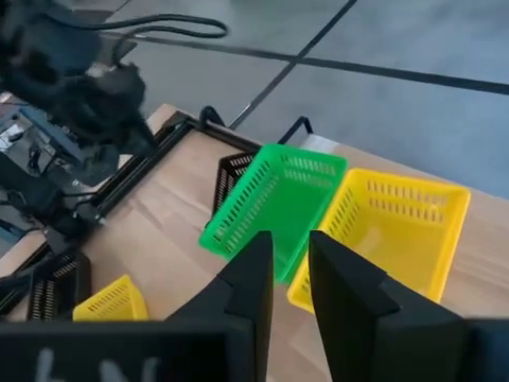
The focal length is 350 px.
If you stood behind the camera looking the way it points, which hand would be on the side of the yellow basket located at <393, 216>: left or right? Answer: Right
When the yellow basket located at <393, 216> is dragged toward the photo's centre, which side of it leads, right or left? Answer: Left
